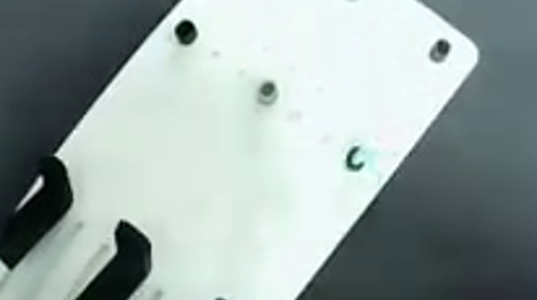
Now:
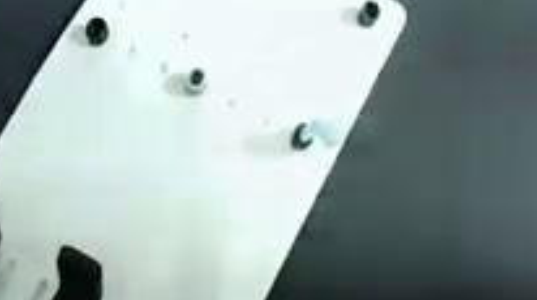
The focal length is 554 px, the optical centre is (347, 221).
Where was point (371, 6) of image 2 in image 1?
[443, 44]
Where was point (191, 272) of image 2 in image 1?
[234, 262]
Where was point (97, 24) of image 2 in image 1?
[187, 26]
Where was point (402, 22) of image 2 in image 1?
[473, 62]
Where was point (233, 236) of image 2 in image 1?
[277, 237]
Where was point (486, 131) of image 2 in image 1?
[536, 180]
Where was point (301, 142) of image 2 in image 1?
[353, 164]
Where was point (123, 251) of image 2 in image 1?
[177, 233]
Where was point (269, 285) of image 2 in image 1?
[303, 287]
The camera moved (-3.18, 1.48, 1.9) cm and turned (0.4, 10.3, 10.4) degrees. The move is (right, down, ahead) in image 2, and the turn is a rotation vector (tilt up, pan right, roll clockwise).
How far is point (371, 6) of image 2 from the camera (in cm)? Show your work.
Same point in image 1: (443, 44)
Lens distortion: too large to triangulate
Depth ≈ 28.8 cm
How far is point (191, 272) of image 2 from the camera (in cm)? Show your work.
Same point in image 1: (234, 262)
Lens distortion: small
Without the rotation = (234, 262) rotated by (-0.4, -10.3, -10.4) degrees = (136, 298)
Parallax in x = 136 - 191 = -55 px
Pixels from centre = 136 - 347 = -211 px
Depth = (focal length × move right - pixels from centre × move ahead) / parallax = (554 × (-3.18) - (-211) × 1.9) / (-55) = (-1761.72 - (-400.9)) / (-55) = -1360.82 / (-55) = 24.7 cm
